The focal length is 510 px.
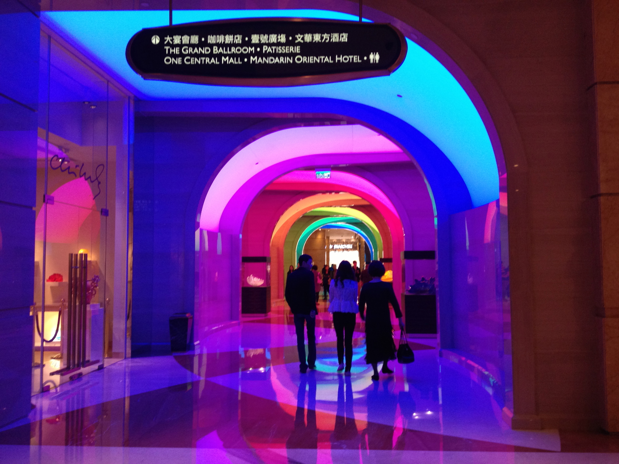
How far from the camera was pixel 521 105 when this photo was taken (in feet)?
14.0

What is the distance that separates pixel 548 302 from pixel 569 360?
0.49m

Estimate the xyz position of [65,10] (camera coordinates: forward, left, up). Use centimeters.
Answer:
(461, 220, 200)

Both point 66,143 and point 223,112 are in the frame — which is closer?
point 66,143

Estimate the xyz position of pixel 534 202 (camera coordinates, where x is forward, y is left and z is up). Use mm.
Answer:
(4227, -1860, 245)

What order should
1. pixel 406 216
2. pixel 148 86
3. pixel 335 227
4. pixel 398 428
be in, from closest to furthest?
pixel 398 428, pixel 148 86, pixel 406 216, pixel 335 227

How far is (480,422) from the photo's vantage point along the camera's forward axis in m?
4.27

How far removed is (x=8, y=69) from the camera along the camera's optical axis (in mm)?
4395

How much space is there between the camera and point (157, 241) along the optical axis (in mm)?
8766

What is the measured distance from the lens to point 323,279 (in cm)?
2397

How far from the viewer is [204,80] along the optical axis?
128 inches

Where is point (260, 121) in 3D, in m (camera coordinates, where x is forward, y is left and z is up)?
(8.91, 0.85, 1.92)

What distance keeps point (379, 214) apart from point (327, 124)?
12.8m

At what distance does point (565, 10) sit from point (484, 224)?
104 inches

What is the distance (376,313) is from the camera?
240 inches

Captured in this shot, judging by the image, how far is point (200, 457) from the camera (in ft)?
11.2

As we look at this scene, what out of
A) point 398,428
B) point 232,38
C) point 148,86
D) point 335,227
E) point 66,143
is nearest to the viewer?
point 232,38

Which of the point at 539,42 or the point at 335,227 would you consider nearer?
the point at 539,42

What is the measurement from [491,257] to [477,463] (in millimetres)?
3100

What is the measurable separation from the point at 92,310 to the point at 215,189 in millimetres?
4479

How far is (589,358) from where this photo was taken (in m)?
4.09

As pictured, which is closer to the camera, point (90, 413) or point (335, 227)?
point (90, 413)

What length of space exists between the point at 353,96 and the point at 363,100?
19cm
